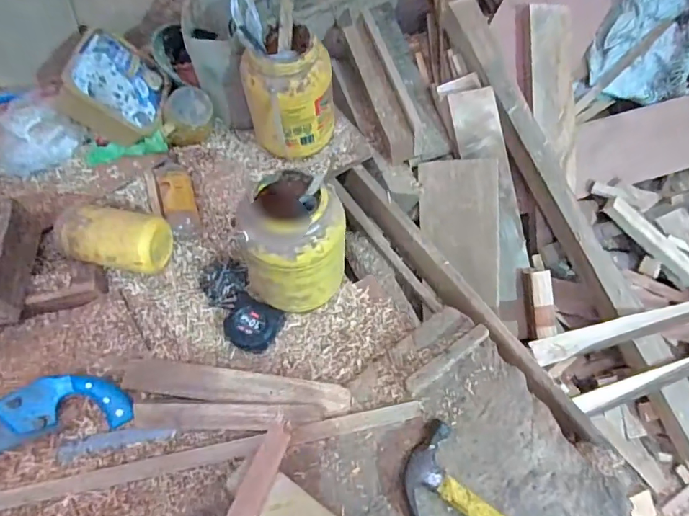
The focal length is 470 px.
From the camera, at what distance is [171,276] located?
0.79 m

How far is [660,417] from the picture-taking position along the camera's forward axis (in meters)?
1.10

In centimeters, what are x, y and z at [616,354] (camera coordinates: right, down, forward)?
(67.8, 24.0, 116.7)

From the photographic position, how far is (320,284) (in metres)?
0.70

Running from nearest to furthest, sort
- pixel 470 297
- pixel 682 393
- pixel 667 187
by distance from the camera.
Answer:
pixel 470 297, pixel 682 393, pixel 667 187

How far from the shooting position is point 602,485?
24.65 inches

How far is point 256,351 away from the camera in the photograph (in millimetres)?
739

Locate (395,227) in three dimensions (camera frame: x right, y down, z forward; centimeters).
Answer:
(9.9, -6.0, 91.6)

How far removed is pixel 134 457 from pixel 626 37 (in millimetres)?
1317

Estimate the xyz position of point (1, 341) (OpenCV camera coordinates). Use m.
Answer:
(-0.538, 0.131, 0.735)

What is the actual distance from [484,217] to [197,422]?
711mm

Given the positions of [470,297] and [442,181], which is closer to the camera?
[470,297]

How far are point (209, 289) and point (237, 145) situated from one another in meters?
0.32

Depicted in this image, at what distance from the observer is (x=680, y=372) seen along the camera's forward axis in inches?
40.45

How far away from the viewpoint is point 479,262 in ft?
3.45

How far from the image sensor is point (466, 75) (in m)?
1.06

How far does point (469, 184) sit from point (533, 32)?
1.267 ft

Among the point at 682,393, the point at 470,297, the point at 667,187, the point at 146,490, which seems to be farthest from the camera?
the point at 667,187

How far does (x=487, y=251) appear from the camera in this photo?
41.03 inches

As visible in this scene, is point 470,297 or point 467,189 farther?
point 467,189

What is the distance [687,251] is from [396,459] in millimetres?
983

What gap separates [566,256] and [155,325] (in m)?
0.92

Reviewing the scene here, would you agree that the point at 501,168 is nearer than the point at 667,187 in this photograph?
Yes
